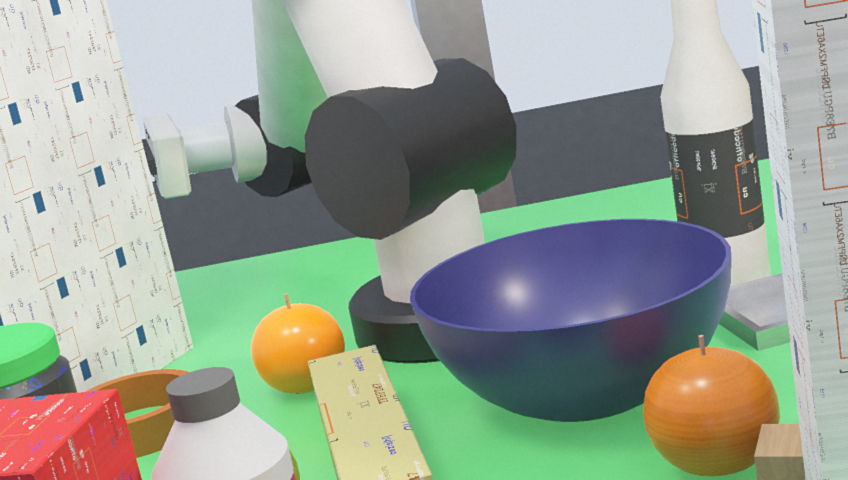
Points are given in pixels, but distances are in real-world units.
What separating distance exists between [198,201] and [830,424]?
4228 millimetres

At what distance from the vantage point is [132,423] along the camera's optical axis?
806 mm

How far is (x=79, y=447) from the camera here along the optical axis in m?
0.529

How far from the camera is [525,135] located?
15.315ft

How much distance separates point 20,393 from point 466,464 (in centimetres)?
24.3

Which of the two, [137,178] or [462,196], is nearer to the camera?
[462,196]

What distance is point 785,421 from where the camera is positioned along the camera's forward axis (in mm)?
698

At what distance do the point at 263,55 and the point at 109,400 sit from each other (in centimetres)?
55.4

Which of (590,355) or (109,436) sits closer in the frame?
(109,436)

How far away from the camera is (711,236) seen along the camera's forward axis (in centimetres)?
77.6

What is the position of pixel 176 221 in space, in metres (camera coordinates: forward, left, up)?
(4.384, 0.842, 0.063)

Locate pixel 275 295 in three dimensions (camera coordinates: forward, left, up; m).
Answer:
(1.087, 0.125, -0.047)

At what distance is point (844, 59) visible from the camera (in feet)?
1.532

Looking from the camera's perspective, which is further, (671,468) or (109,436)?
(671,468)

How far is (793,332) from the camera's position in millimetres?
540

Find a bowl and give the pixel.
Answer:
(570,293)

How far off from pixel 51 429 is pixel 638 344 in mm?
306

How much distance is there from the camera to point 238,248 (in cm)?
389.3
